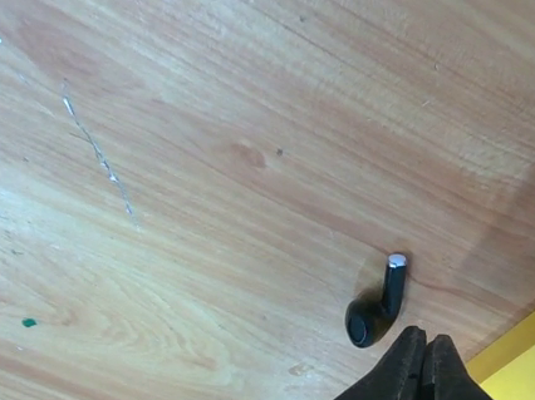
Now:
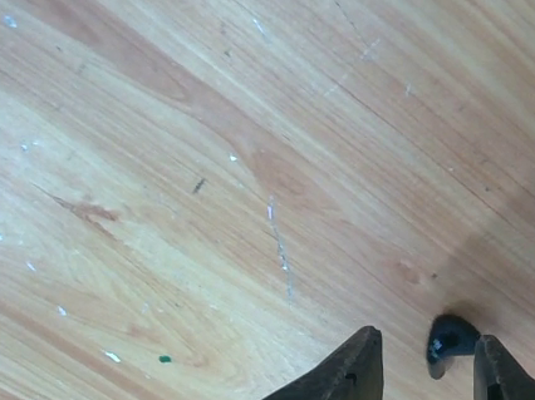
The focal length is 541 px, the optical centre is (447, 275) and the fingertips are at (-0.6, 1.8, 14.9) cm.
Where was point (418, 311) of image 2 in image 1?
[277, 202]
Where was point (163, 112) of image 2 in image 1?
out of view
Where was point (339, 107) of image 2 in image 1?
out of view
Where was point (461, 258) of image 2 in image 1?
[302, 121]
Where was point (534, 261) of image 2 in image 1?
[385, 107]
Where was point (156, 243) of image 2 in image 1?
out of view
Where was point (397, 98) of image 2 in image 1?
out of view
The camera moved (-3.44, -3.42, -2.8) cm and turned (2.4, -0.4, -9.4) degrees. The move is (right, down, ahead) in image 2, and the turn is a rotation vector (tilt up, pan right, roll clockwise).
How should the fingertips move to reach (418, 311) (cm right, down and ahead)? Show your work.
Same point in image 1: (277, 202)
Lens distortion: small
Corrected for the turn = (277, 202) rotated by (-2.4, 0.4, 9.4) degrees = (294, 199)
Parallax in x = 294 - 418 = -124 px
Pixels from centre = 294 - 447 = -153 px
Depth = (focal length * move right - pixels from centre * move ahead) / parallax = (541 * (-3.44) - (-153) * (-2.8)) / (-124) = (-1861.04 - 428.4) / (-124) = -2289.44 / (-124) = 18.5 cm
Right of the camera = (x - centre x) * depth / focal length = (418 - 447) * 18.5 / 541 = -1.0 cm
Down from the camera = (y - centre y) * depth / focal length = (311 - 275) * 18.5 / 541 = 1.2 cm
From the fingertips = (right, down, depth) - fingertips = (-1.0, 1.2, 18.5) - (-0.6, 1.8, 14.9) = (-0.4, -0.6, 3.6) cm
Between the fingers? no
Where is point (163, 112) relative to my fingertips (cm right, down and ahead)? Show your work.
Same point in image 1: out of view, so can't triangulate
Depth by eye ~ 15.8 cm
Right of the camera = (x - centre x) * depth / focal length = (163 - 447) * 15.8 / 541 = -8.3 cm
Down from the camera = (y - centre y) * depth / focal length = (112 - 275) * 15.8 / 541 = -4.8 cm
From the fingertips = (right, down, depth) - fingertips = (-8.3, -4.8, 15.8) - (-0.6, 1.8, 14.9) = (-7.7, -6.6, 0.9) cm
Between the fingers? no
